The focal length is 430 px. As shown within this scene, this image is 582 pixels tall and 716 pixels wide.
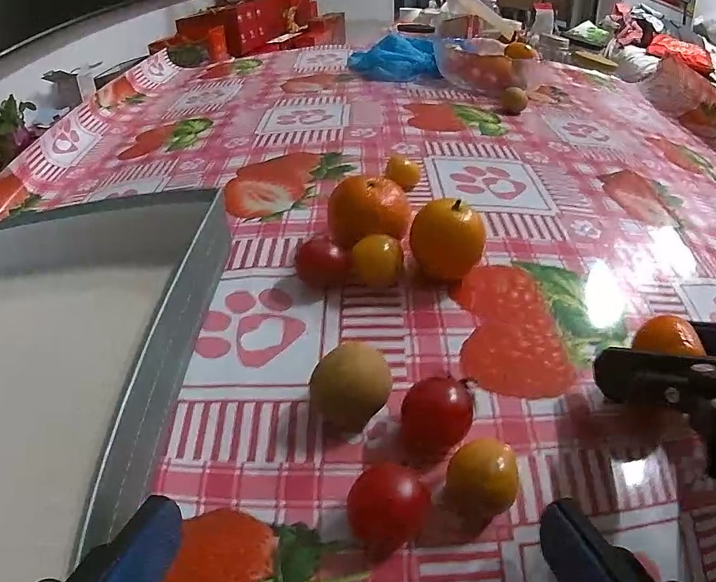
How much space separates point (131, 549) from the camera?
0.073m

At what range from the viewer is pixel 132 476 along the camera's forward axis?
0.110 meters

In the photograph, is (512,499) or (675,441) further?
(675,441)

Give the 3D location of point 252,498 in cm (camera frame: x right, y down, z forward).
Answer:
(-3.4, 6.5, 12.3)

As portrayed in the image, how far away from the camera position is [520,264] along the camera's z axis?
205 millimetres

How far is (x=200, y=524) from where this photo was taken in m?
0.116

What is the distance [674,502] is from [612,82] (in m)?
0.665

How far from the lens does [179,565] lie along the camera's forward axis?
0.346ft

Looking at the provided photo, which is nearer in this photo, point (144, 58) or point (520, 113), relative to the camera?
point (520, 113)

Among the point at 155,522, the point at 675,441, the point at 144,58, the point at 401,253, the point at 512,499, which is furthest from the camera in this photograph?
the point at 144,58

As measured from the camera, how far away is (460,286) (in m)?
0.193

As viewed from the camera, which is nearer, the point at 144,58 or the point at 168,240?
the point at 168,240

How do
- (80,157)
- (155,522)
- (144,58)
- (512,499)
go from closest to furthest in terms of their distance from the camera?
(155,522) → (512,499) → (80,157) → (144,58)

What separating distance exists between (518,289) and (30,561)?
9.06 inches

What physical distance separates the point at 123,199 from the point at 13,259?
4.33 inches

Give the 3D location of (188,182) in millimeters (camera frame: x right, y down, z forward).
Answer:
(-118, -80, 285)

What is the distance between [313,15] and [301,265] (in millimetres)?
3361

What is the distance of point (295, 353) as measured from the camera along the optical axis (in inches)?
6.56

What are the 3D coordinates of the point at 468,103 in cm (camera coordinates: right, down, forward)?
(10.5, -18.9, 39.1)

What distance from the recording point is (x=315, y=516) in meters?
0.119

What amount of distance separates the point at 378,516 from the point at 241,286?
0.127m

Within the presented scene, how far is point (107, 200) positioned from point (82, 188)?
5.87 inches

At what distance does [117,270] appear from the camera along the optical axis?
210 millimetres
